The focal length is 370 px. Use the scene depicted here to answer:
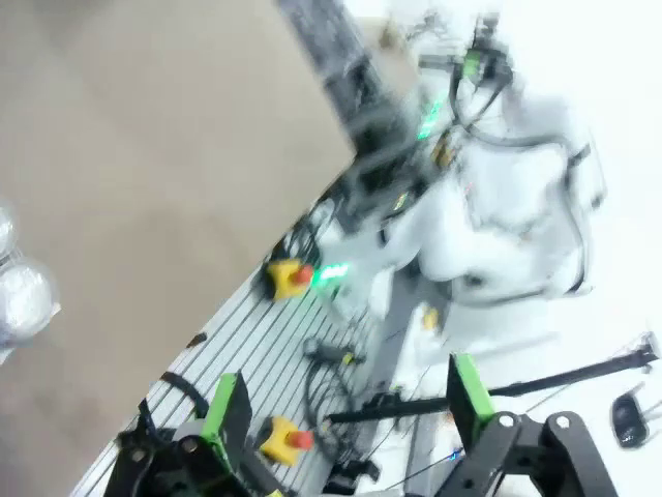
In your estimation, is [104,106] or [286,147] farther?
[286,147]

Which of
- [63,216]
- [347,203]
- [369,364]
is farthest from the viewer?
[347,203]

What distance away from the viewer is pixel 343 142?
1.015 m

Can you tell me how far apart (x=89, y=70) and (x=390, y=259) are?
0.752 metres

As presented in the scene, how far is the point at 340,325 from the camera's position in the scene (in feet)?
3.423

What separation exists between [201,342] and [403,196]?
8.275ft

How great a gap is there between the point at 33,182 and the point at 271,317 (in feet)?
1.913

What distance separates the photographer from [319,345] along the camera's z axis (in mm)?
886

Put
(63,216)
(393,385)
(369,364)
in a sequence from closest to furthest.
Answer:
(63,216), (393,385), (369,364)

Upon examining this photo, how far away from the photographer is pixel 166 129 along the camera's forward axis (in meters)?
0.510

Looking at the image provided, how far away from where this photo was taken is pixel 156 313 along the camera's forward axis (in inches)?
17.49

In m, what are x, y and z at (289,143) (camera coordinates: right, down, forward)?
(-0.108, -0.271, 0.785)

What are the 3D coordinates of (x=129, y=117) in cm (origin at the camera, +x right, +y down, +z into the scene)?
(-30.2, -21.7, 45.4)

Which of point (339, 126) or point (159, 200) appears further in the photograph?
point (339, 126)

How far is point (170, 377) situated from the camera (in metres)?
0.570

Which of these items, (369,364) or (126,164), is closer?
(126,164)

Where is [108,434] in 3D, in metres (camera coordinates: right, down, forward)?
(-0.263, 0.190, 0.340)

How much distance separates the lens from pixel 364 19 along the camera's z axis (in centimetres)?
215.2

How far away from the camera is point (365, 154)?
2935 millimetres

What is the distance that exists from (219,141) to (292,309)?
0.441m

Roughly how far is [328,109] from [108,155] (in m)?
0.699

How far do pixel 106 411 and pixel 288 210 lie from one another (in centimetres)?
50.2

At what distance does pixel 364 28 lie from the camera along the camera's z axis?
210.2 centimetres
